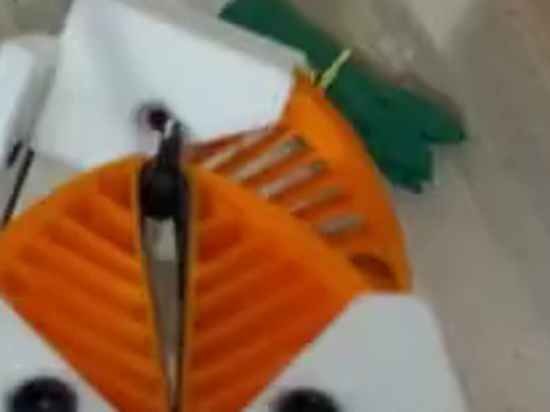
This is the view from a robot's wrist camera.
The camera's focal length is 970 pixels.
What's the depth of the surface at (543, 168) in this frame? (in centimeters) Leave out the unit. 37.8
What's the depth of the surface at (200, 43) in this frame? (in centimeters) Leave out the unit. 20.6
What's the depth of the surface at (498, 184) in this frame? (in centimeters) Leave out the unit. 38.3
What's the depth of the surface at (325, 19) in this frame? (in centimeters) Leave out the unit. 37.8
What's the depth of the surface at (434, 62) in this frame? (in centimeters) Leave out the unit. 37.5
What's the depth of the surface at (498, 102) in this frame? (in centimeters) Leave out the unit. 37.4
